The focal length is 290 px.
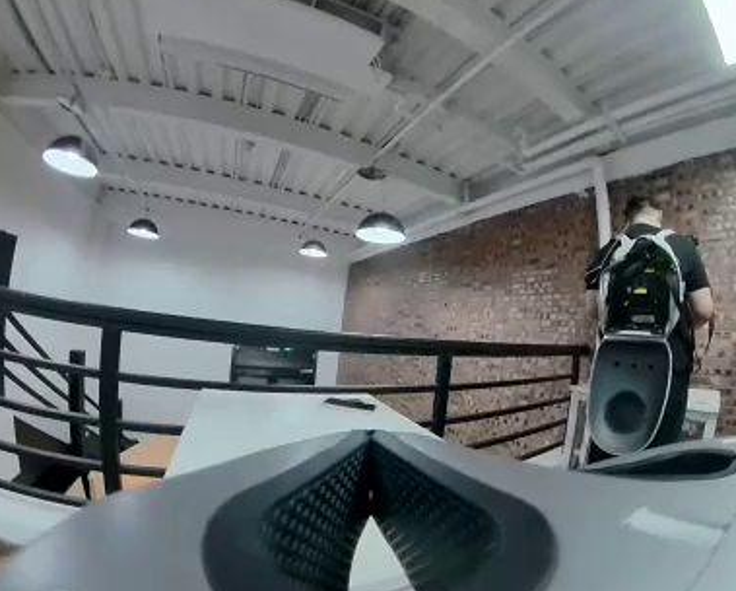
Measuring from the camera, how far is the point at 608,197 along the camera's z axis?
2.06 meters

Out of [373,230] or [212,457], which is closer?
[212,457]

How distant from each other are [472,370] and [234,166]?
14.259ft

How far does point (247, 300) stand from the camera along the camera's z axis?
5.60 m

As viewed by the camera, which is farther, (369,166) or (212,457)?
(369,166)

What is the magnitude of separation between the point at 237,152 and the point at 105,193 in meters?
3.41

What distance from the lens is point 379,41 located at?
1442 mm

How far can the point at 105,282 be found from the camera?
14.460 feet

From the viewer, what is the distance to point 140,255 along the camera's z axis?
4.70 metres

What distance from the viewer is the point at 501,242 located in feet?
10.26

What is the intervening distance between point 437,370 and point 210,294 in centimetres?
515.5

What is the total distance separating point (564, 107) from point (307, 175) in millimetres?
3421

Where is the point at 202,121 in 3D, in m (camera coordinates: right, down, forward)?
(-1.597, -1.679, 2.352)

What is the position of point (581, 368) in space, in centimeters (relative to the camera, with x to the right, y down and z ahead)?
(181.2, 62.8, 214.4)

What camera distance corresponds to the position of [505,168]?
3144 millimetres

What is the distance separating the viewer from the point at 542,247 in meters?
2.65

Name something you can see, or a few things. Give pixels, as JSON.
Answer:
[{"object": "backpack", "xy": [641, 277]}]

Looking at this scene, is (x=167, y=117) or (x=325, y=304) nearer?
(x=167, y=117)
